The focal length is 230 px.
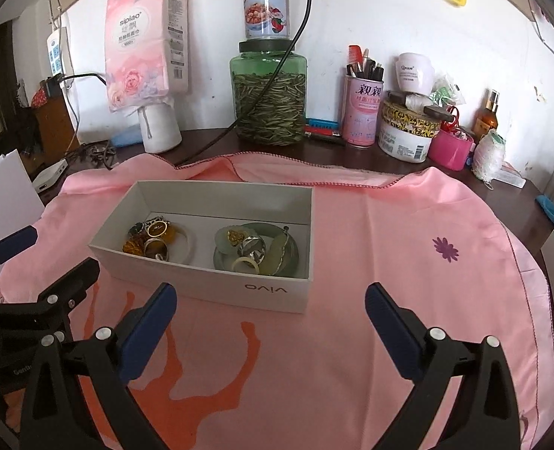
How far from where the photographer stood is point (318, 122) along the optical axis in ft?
1.296

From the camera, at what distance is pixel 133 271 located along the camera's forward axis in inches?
6.33

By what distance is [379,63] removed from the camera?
28.1cm

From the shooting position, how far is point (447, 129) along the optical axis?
290 millimetres

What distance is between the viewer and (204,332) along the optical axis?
0.491ft

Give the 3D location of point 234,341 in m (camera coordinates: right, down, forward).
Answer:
(-0.030, 0.083, 0.146)

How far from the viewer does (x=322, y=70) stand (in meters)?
0.331

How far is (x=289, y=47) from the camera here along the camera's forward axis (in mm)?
239

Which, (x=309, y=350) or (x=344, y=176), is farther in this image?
(x=344, y=176)

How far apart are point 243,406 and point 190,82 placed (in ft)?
1.604

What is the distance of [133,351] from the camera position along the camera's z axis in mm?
62

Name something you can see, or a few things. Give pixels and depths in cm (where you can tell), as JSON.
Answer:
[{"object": "table", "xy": [422, 164]}, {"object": "green bangle", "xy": [295, 254]}, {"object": "white box", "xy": [212, 280], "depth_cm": 14.7}, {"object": "pink cloth", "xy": [385, 276], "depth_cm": 17.9}, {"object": "pale ring-shaped dish", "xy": [190, 244]}]

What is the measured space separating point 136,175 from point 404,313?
0.325 m

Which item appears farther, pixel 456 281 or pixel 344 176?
pixel 344 176

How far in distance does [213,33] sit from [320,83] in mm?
218

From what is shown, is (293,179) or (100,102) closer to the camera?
(293,179)

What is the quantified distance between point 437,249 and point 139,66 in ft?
1.527

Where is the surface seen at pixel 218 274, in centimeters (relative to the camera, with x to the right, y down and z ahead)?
(-3.7, 3.1, 14.1)
